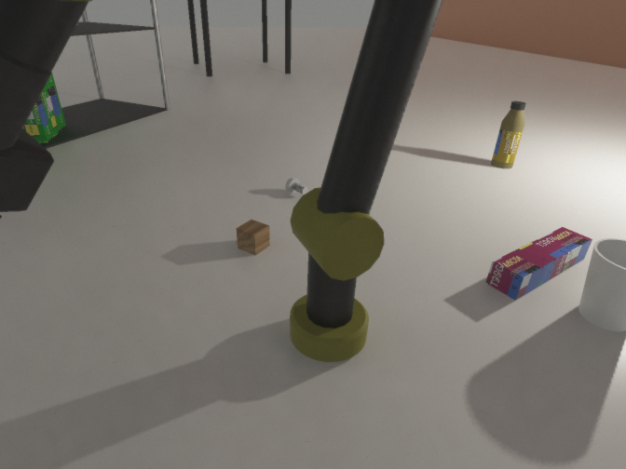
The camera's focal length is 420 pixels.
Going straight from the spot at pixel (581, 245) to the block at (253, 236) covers 19.1 inches.
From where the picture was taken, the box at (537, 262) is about 22.6 inches away.
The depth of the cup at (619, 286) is 18.9 inches.
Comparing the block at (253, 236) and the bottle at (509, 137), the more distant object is the bottle.
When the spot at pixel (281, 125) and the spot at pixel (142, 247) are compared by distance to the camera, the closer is the spot at pixel (142, 247).
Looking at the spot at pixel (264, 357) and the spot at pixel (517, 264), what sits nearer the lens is the spot at pixel (264, 357).
